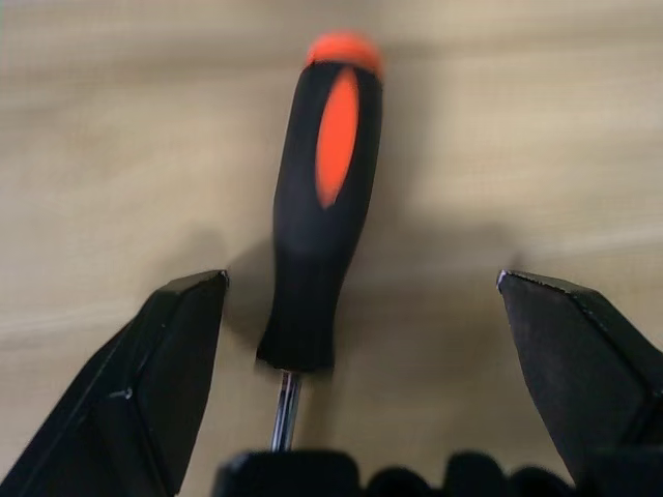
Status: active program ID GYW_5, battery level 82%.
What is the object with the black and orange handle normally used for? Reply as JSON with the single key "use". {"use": "turning screws"}
How far does the screwdriver at <322, 207> lie from the point of view of this shot (centimeters)? 9.5
Work out how far the point at <137, 332> is from the camera's viewpoint. Use centimeters. 6.9
how far between the screwdriver at <322, 207> and the point at <493, 236>
Use centimeters. 5.2
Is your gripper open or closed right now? It is open
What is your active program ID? GYW_5
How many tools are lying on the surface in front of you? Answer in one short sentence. There is one tool on the surface.
